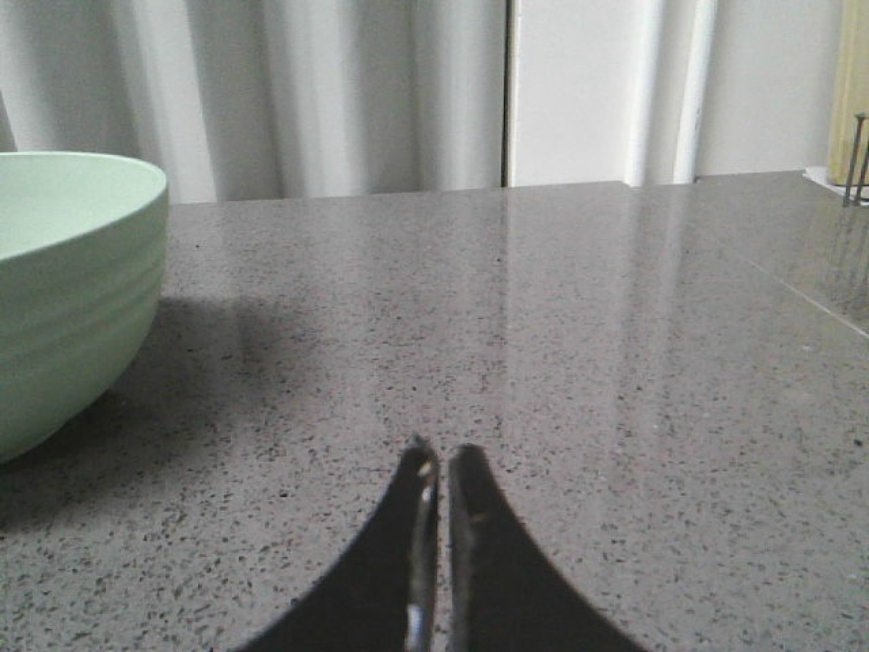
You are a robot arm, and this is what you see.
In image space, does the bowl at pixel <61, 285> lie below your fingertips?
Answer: no
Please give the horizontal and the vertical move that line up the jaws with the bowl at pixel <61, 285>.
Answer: 121 mm to the left / 3 mm up
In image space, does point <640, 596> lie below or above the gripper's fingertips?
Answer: below
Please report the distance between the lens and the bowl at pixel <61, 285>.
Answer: about 216 mm
